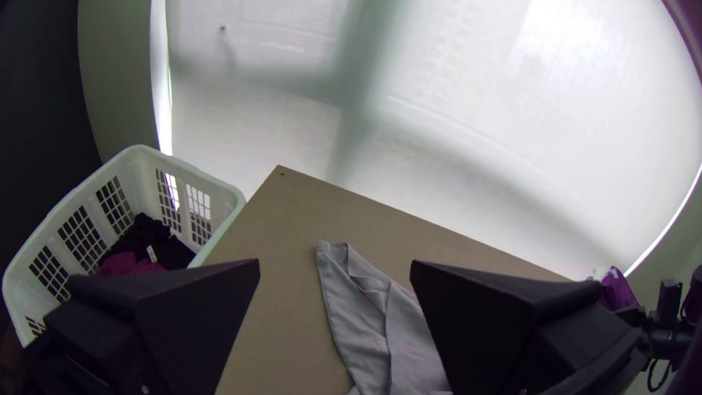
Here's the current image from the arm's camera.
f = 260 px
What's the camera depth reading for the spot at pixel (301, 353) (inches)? 11.5 in
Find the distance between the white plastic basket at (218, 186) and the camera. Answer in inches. 18.7 in
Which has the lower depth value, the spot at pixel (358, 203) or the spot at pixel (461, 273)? the spot at pixel (461, 273)
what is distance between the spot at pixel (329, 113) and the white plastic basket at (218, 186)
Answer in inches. 11.1 in
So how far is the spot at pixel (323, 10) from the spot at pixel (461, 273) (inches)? 19.3 in
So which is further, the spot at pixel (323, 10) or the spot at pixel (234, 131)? the spot at pixel (234, 131)
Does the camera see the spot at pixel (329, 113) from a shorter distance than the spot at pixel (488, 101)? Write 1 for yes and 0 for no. 0
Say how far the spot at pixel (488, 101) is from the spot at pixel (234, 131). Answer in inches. 23.2 in
